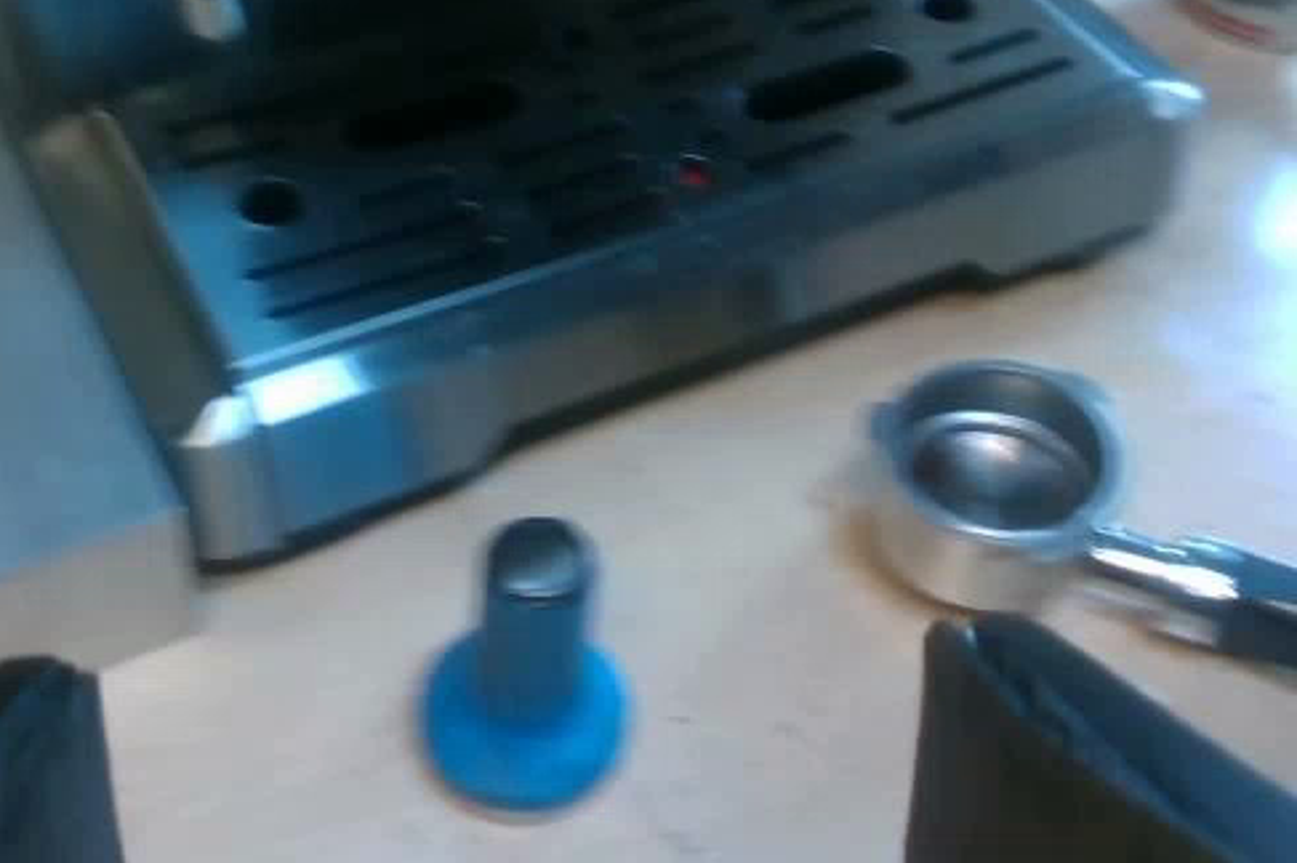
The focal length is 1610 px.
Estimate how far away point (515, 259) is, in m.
0.415
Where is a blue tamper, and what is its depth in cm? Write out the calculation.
Location: (525, 715)
Edge pixels: (435, 665), (611, 665)
Size in pixels = 611 - 435 = 176 px
Actual size ≈ 4.2 cm
Distance = focal length × actual size / size in pixels = 1610 × 4.2 / 176 = 38.4 cm
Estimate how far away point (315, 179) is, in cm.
43.0
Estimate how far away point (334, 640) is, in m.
0.403
